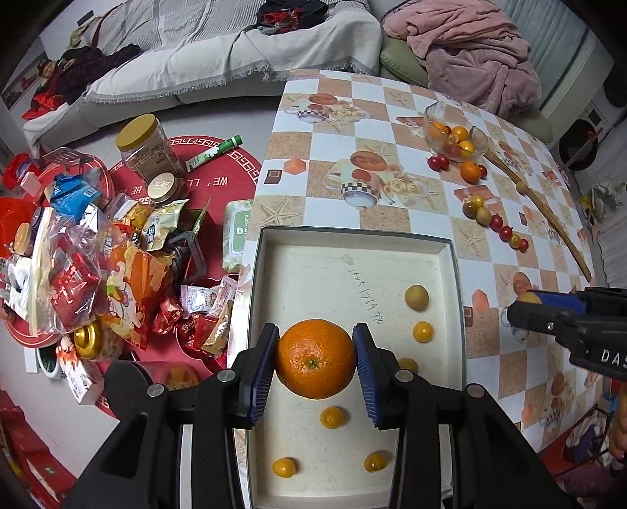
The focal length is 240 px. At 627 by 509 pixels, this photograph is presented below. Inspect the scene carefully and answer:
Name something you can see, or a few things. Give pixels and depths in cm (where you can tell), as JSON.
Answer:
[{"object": "long wooden stick", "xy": [549, 212]}, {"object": "glass bowl", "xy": [451, 133]}, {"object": "white tray", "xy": [353, 251], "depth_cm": 26.4}]

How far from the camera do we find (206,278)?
1.270 ft

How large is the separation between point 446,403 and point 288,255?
217 millimetres

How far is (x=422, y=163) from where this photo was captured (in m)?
0.326

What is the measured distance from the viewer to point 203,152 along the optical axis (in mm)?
537

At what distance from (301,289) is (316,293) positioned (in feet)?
0.049

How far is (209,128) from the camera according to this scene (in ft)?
3.524

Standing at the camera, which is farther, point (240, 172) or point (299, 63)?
point (299, 63)

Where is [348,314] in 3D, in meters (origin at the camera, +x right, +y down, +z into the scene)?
(0.033, 0.047, 0.239)

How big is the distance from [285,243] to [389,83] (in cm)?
43.9

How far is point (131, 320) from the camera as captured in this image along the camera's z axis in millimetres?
321

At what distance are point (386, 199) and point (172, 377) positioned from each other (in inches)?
16.05

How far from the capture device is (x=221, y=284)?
0.383 meters

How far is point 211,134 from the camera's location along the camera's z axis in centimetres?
106.2

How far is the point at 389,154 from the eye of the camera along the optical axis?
32.6cm

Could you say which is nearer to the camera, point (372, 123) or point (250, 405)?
point (250, 405)

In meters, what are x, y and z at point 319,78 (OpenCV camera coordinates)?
(0.008, -0.386, 0.385)

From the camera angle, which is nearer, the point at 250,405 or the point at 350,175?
the point at 250,405
